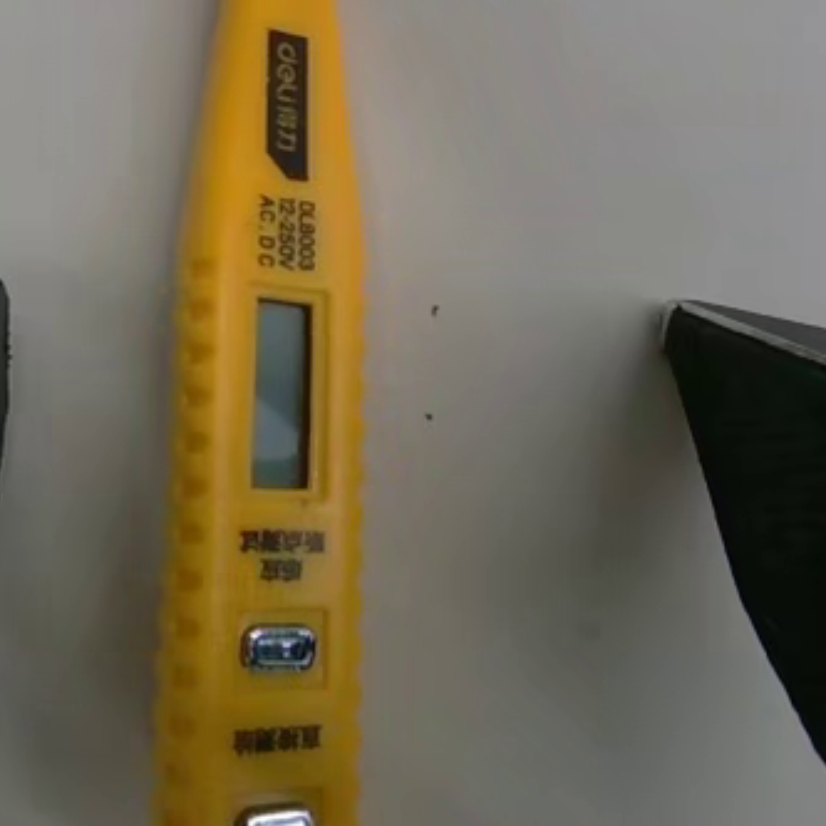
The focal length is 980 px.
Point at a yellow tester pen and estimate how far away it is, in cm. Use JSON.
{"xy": [269, 442], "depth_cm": 8.7}
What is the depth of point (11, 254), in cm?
10.2
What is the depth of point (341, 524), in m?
0.088
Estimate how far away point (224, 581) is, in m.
0.083
